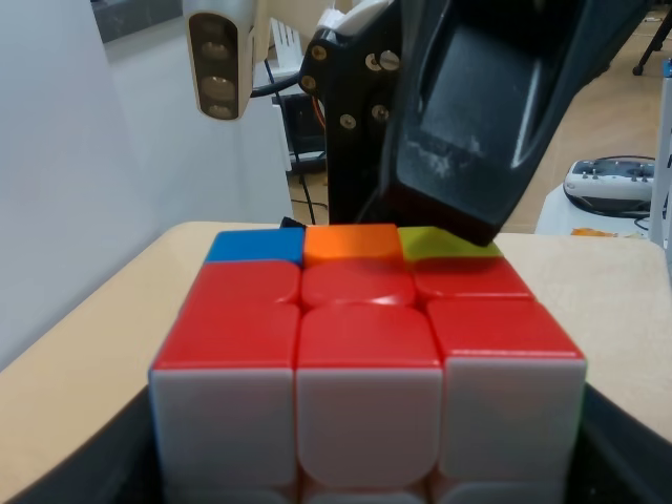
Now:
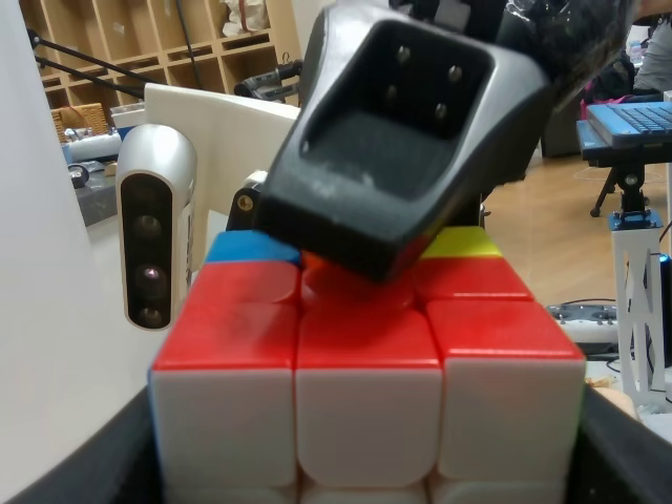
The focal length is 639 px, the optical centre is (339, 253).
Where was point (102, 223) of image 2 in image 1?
[123, 39]
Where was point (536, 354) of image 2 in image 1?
moved
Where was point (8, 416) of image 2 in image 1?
[33, 233]
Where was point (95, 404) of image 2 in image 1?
[119, 229]
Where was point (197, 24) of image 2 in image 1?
out of view
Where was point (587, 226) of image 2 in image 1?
[628, 84]
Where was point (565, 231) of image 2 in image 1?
[604, 89]
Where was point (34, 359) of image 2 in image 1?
[56, 178]
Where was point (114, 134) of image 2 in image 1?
out of view
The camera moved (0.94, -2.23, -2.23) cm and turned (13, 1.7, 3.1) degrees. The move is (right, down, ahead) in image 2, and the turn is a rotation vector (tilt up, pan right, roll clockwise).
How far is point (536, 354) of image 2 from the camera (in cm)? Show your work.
Match in image 1: it moved, so can't triangulate
Depth by eye ≈ 7.9 cm
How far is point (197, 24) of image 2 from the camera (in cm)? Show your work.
Match in image 1: out of view, so can't triangulate
Depth by eye ≈ 382.3 cm
